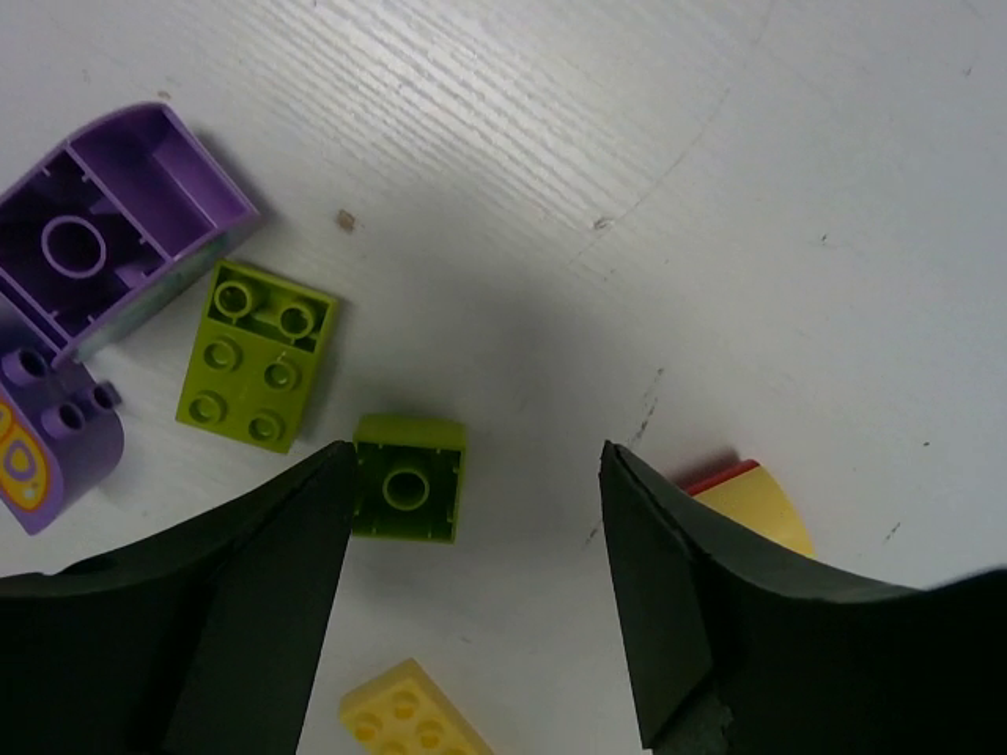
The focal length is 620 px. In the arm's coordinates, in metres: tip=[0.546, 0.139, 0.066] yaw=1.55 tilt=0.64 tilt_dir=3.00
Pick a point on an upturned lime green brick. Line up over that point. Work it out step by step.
Upturned lime green brick: pixel (408, 477)
Where the gripper would land: (471, 402)
Error right in the image ≈ -0.019 m
Error up in the image ≈ -0.018 m
Image right, in the arm's axes = (cos(yaw), sin(yaw)) = (cos(1.55), sin(1.55)) = (0.021, 1.000)
Image up, in the arm's axes = (-sin(yaw), cos(yaw)) = (-1.000, 0.021)
Move = error right × image right + error up × image up = -0.019 × (0.021, 1.000) + (-0.018) × (-1.000, 0.021) = (0.018, -0.019) m
Goal = tip + move = (0.546, 0.139) + (0.018, -0.019) = (0.564, 0.120) m
Distance to move = √(0.018² + (-0.019)²) = 0.026 m
Already lined up (within 0.02 m)? 0.026 ≥ 0.02, so no
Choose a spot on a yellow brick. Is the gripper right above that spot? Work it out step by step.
Yellow brick: pixel (413, 716)
Where the gripper would land: (471, 402)
Error right in the image ≈ -0.021 m
Error up in the image ≈ -0.114 m
Image right, in the arm's axes = (cos(yaw), sin(yaw)) = (cos(1.55), sin(1.55)) = (0.021, 1.000)
Image up, in the arm's axes = (-sin(yaw), cos(yaw)) = (-1.000, 0.021)
Move = error right × image right + error up × image up = -0.021 × (0.021, 1.000) + (-0.114) × (-1.000, 0.021) = (0.114, -0.023) m
Goal = tip + move = (0.546, 0.139) + (0.114, -0.023) = (0.660, 0.116) m
Distance to move = √(0.114² + (-0.023)²) = 0.116 m
Lined up (within 0.02 m)? 0.116 ≥ 0.02, so no
